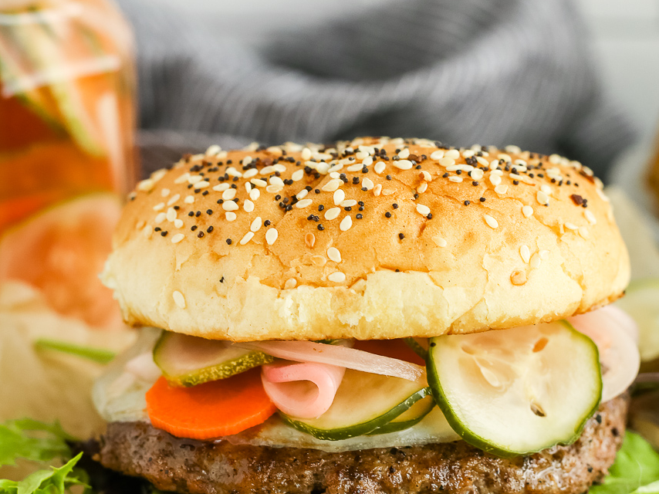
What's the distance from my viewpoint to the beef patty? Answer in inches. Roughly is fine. 13 inches from the camera.
